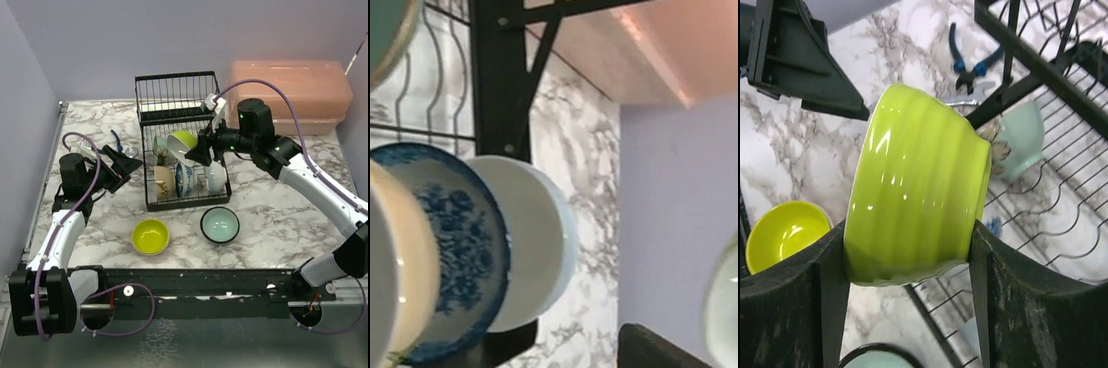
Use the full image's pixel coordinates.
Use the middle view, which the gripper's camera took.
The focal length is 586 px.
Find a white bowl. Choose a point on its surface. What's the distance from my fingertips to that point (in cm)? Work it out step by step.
Where the fingertips would meet: at (442, 336), depth ≈ 14.9 cm
White bowl: at (531, 240), depth ≈ 37.7 cm
Ahead = object depth - fingertip depth = 37.7 - 14.9 = 22.8 cm
Right of the fingertips ≈ 4.7 cm
Down from the fingertips ≈ -3.3 cm
Straight-line distance = √(ahead² + right² + down²) = √(22.8² + 4.7² + (-3.3)²) = 23.5 cm
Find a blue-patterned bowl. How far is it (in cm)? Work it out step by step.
Position in the image: (457, 257)
Edge pixels: (428, 145), (463, 349)
Span in pixels = √((463 - 428)² + (349 - 145)²) = 207 px
Real span ≈ 10.9 cm
Depth = focal length · real span / span in pixels = 586 · 10.9 / 207 = 30.9 cm
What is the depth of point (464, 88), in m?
0.464
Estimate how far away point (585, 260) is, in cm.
75.9
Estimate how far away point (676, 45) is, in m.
0.599
